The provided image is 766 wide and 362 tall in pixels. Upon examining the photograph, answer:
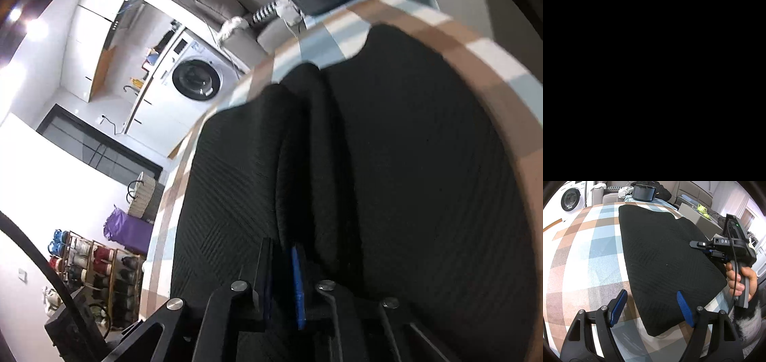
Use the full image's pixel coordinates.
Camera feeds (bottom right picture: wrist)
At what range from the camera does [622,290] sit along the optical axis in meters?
0.11

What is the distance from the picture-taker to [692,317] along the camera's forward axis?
0.203 ft

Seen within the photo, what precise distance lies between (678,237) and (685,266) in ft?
0.31

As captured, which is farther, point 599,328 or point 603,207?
point 603,207

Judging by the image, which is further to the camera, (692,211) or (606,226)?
(692,211)

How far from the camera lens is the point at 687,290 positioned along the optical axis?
139mm

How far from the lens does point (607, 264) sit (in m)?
0.15

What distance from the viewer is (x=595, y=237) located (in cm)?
18.4

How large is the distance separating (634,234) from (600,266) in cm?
10.1

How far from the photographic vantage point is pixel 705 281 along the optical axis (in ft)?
0.53

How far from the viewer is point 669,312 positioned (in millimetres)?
113

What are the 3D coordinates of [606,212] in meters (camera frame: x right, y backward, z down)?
(-0.203, -0.284, -0.258)

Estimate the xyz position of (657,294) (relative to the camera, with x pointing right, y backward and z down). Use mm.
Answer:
(8, -124, 38)

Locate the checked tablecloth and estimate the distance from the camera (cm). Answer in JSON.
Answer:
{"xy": [585, 253], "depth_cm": 15.2}

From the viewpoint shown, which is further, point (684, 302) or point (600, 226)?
point (600, 226)

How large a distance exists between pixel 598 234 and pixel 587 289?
15.9 centimetres

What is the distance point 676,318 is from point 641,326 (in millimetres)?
55

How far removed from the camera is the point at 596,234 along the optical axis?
0.19m
